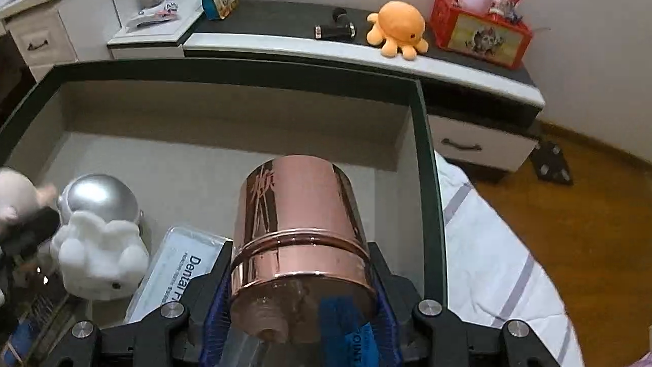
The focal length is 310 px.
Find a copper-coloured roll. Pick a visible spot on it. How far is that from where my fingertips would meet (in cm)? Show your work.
Where the fingertips would meet: pixel (300, 258), depth ~ 12.9 cm
Copper-coloured roll: pixel (300, 242), depth ~ 8.7 cm
Ahead = object depth - fingertip depth = 8.7 - 12.9 = -4.2 cm
Right of the fingertips ~ -0.1 cm
Down from the fingertips ~ -1.7 cm
Total distance = sqrt(ahead**2 + right**2 + down**2) = sqrt((-4.2)**2 + (-0.1)**2 + (-1.7)**2) = 4.5 cm
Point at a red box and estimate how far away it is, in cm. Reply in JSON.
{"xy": [488, 38], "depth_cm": 79.5}
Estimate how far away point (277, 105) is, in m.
0.194
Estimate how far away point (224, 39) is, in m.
0.858
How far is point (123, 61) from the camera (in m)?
0.185
